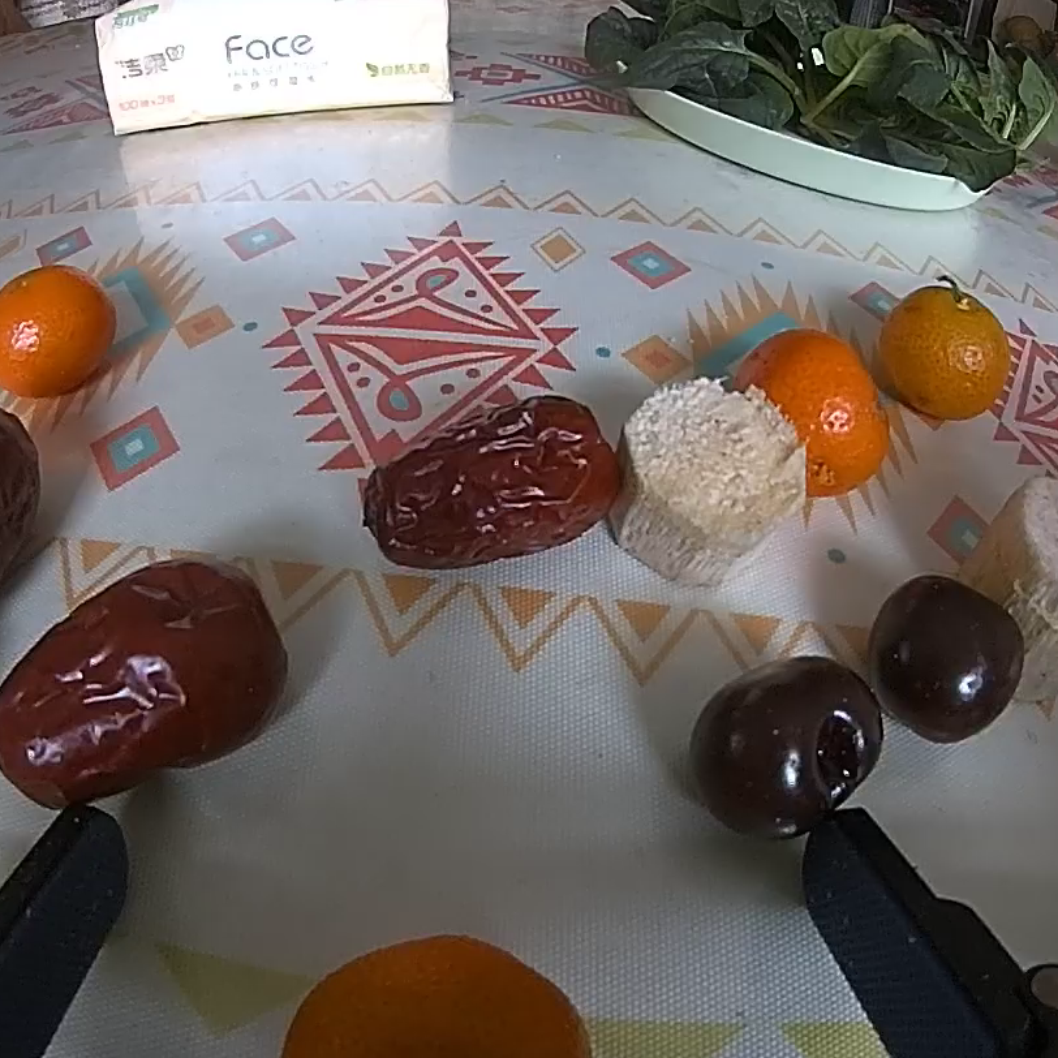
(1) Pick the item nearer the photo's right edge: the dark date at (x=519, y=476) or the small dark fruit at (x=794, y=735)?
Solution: the small dark fruit
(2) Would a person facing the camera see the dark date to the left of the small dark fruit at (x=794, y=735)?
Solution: no
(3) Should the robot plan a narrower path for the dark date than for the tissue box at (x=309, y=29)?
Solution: yes
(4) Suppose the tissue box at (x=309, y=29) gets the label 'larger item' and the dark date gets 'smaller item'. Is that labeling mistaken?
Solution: no
